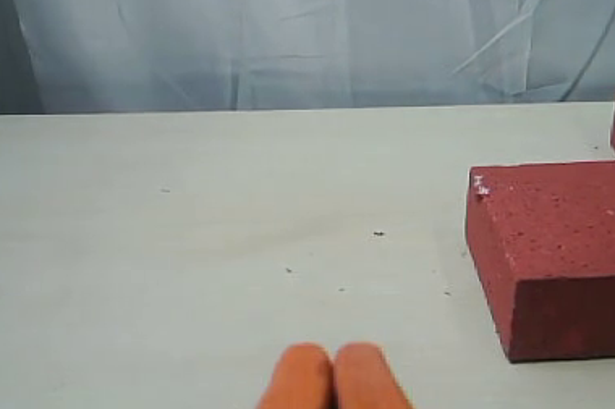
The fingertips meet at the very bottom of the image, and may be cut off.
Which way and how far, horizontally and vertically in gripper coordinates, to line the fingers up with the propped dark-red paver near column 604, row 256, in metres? 0.136 m right, then 0.094 m down
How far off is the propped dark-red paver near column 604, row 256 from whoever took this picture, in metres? 0.393 m
